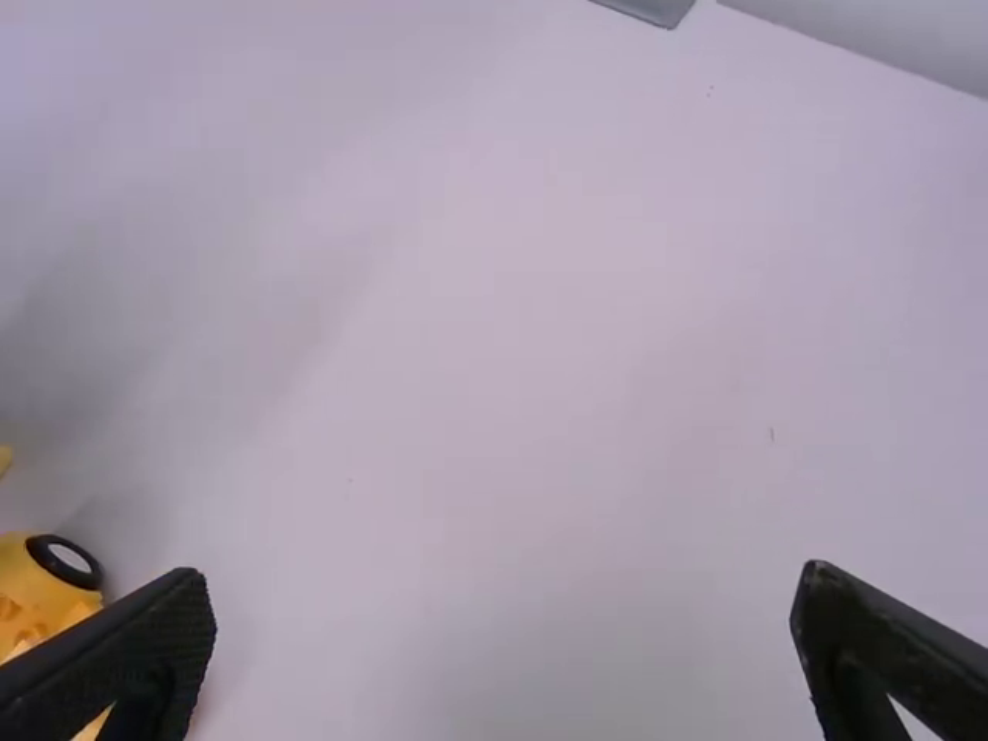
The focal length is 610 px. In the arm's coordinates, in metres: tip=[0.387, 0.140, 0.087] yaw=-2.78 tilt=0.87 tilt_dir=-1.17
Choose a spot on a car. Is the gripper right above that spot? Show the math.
Car: pixel (39, 595)
Where the gripper would land: (522, 626)
Offset right in the picture ≈ -0.157 m
Offset up in the picture ≈ 0.010 m
Picture right, in the arm's axes = (cos(yaw), sin(yaw)) = (cos(-2.78), sin(-2.78)) = (-0.935, -0.354)
Picture up, in the arm's axes = (-sin(yaw), cos(yaw)) = (0.354, -0.935)
Move = offset right × picture right + offset up × picture up = -0.157 × (-0.935, -0.354) + 0.010 × (0.354, -0.935) = (0.150, 0.046) m
Target = tip + move = (0.387, 0.140) + (0.150, 0.046) = (0.537, 0.186) m
Length of the move = √(0.150² + 0.046²) = 0.157 m
Lined up (within 0.02 m)? 0.157 ≥ 0.02, so no
